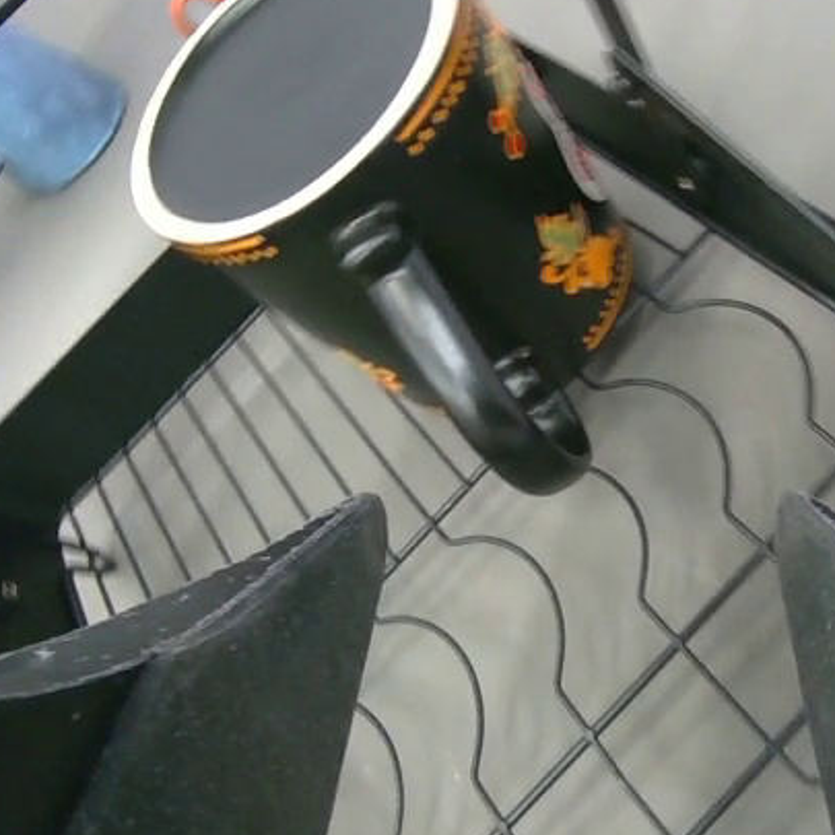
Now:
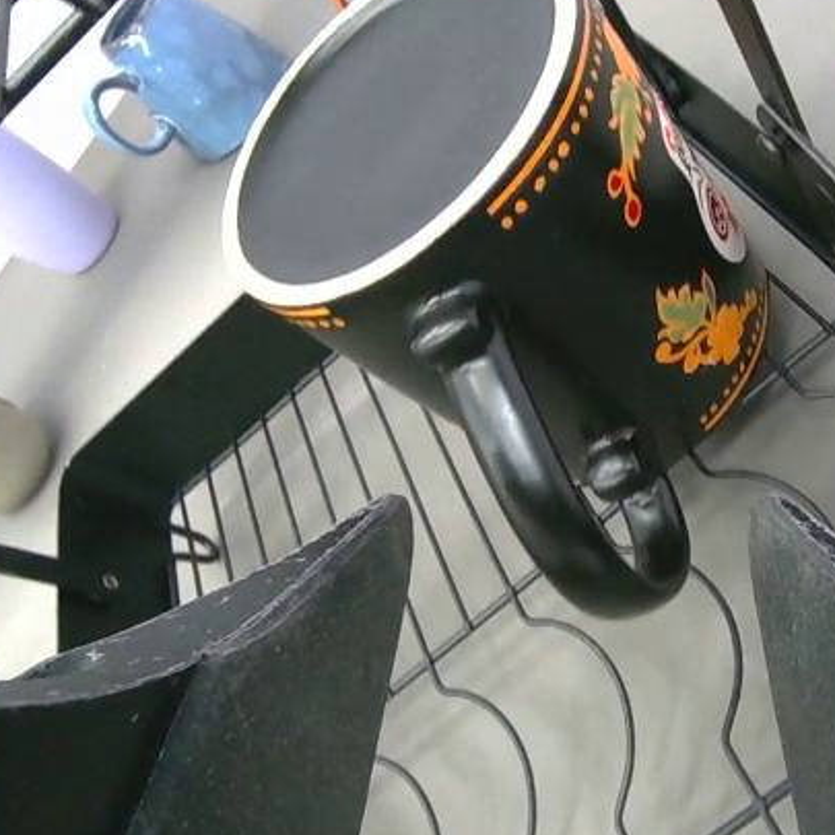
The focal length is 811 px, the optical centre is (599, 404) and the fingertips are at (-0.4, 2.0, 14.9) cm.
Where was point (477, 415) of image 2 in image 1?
[405, 323]
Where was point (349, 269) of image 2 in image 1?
[276, 200]
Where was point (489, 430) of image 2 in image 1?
[419, 330]
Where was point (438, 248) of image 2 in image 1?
[357, 173]
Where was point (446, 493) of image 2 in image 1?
[356, 453]
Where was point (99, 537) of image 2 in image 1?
out of view
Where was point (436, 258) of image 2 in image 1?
[355, 183]
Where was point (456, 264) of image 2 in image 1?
[372, 189]
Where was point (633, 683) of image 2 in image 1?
[555, 572]
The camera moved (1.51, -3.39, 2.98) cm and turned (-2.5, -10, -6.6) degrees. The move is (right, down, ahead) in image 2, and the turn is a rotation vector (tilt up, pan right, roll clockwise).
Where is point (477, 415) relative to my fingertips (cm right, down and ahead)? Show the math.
Same point in image 1: (405, 323)
Lens distortion: small
Corrected for the turn = (405, 323) rotated by (2.5, 10, 6.6) degrees = (561, 276)
Disparity in y = 276 - 415 = -139 px
Pixels from centre = 276 - 404 = -128 px
Depth = (focal length * move down - pixels from centre * move ahead) / disparity = (811 * (-3.39) - (-128) * 2.98) / (-139) = (-2749.29 - (-381.44)) / (-139) = -2367.85 / (-139) = 17.0 cm
Right of the camera = (x - centre x) * depth / focal length = (477 - 599) * 17.0 / 811 = -2.6 cm
Down from the camera = (y - centre y) * depth / focal length = (415 - 404) * 17.0 / 811 = 0.2 cm
Offset = (right, down, depth) - fingertips = (-2.6, 0.2, 17.0) - (-0.4, 2.0, 14.9) = (-2.2, -1.8, 2.1) cm
Between the fingers? no
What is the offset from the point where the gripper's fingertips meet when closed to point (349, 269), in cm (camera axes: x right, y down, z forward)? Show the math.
Same point in image 1: (276, 200)
Lens distortion: small
Corrected for the turn = (276, 200) rotated by (2.5, 10, 6.6) degrees = (454, 146)
Disparity in y = 146 - 269 = -123 px
Pixels from centre = 146 - 404 = -258 px
Depth = (focal length * move down - pixels from centre * move ahead) / disparity = (811 * (-3.39) - (-258) * 2.98) / (-123) = (-2749.29 - (-768.84)) / (-123) = -1980.45 / (-123) = 16.1 cm
Right of the camera = (x - centre x) * depth / focal length = (349 - 599) * 16.1 / 811 = -5.0 cm
Down from the camera = (y - centre y) * depth / focal length = (269 - 404) * 16.1 / 811 = -2.7 cm
Offset = (right, down, depth) - fingertips = (-5.0, -2.7, 16.1) - (-0.4, 2.0, 14.9) = (-4.6, -4.7, 1.2) cm
Between the fingers? no
